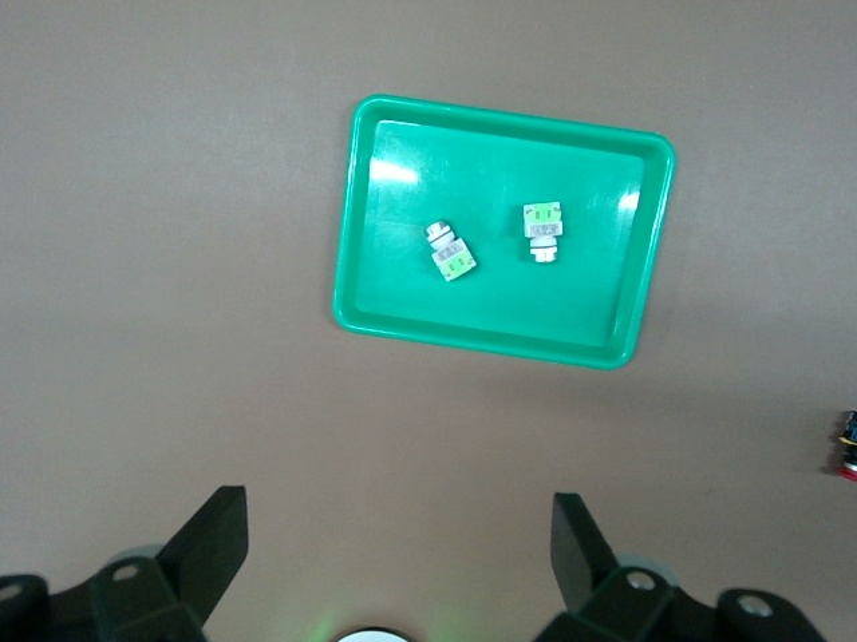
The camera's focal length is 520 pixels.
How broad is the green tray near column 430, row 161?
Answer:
Close to 33.4 cm.
